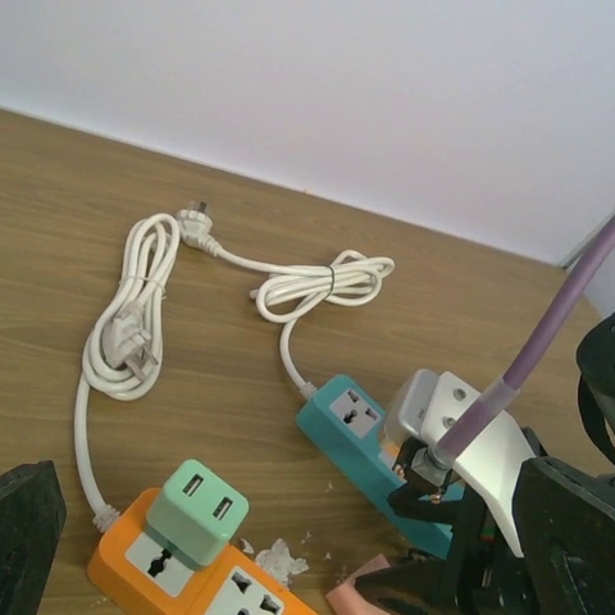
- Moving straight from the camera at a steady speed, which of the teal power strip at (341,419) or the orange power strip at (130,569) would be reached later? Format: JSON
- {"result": "the teal power strip"}
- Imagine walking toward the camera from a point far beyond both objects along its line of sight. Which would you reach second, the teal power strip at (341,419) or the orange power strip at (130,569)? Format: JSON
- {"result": "the orange power strip"}
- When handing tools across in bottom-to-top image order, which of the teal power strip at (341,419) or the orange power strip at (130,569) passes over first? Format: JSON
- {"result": "the orange power strip"}
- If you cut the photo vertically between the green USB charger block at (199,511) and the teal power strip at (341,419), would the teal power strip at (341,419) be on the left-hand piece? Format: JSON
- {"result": "no"}
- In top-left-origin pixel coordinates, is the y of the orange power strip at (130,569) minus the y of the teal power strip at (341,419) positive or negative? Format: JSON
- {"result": "positive"}
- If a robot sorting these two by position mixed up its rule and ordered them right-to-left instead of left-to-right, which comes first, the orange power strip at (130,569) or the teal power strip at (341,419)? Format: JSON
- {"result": "the teal power strip"}
